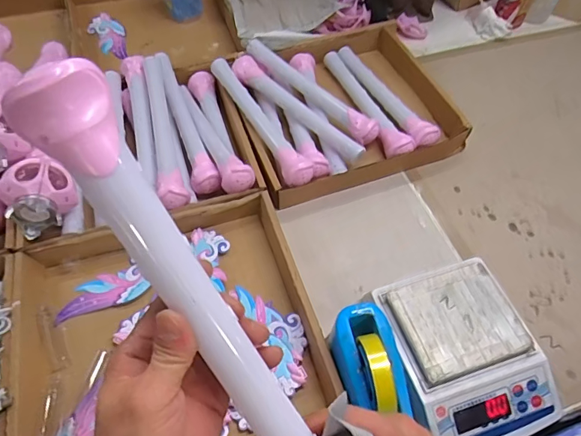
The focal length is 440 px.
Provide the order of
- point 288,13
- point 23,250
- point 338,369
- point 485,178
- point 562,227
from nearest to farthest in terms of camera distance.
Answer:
point 338,369 < point 23,250 < point 562,227 < point 485,178 < point 288,13

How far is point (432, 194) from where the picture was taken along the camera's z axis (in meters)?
0.767

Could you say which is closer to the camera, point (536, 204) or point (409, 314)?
point (409, 314)

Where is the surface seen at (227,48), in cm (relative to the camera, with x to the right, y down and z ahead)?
(-14.7, -39.4, 101.8)

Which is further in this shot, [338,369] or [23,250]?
[23,250]

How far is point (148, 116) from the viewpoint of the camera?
2.525ft

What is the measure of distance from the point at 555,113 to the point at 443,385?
2.204ft

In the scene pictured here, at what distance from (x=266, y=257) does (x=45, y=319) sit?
1.077 ft

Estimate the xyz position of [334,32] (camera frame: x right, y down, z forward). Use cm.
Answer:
(9.7, -41.4, 97.9)

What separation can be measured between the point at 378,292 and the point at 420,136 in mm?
330

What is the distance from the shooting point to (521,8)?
1.038 metres

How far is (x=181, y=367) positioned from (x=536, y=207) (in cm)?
70.8

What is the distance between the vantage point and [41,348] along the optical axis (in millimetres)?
583

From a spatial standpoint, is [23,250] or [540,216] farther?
[540,216]

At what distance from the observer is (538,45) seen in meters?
1.165

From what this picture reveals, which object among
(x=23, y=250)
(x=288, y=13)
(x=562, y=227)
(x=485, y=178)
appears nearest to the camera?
(x=23, y=250)

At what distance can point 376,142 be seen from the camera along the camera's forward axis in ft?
2.699

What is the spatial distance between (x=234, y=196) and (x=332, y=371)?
31.6cm

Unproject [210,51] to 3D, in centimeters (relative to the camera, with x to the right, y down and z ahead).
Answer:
(-18.5, -38.4, 101.0)

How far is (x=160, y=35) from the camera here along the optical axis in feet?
3.357

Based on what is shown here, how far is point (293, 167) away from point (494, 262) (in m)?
0.352

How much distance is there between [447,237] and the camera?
0.720 metres

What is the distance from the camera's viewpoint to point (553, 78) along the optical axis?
1.189 m
